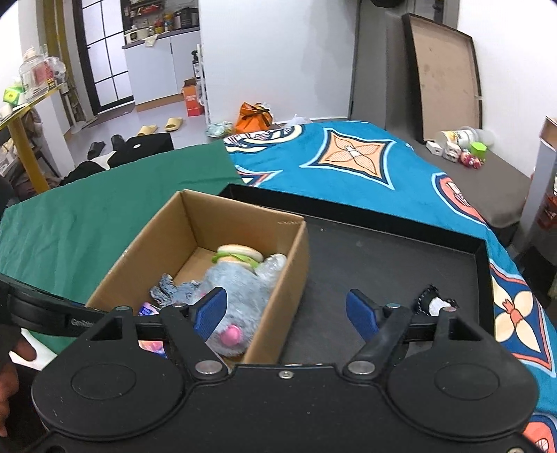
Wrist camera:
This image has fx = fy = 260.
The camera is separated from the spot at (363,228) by 34.2 centimetres.
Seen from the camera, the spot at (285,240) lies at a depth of 25.2 centimetres.
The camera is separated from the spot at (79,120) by 204.5 centimetres.
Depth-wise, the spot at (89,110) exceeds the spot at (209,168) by 160.6 centimetres.
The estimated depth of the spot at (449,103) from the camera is 60.5 centimetres.
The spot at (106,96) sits 213.5 centimetres from the camera.
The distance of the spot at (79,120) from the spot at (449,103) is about 328.0 centimetres.
